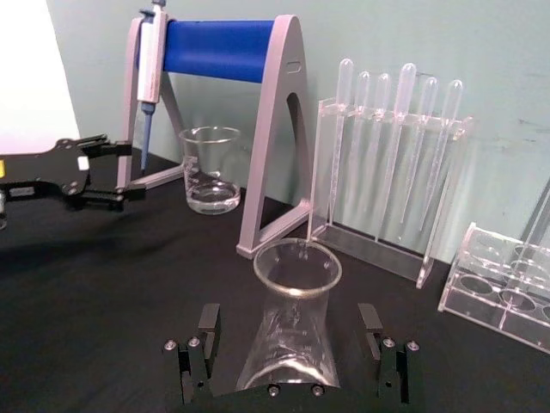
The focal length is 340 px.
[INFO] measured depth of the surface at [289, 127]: 502 mm.
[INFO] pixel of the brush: Not in the image.
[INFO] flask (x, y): [290, 331]
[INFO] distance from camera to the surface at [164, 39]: 459 mm.
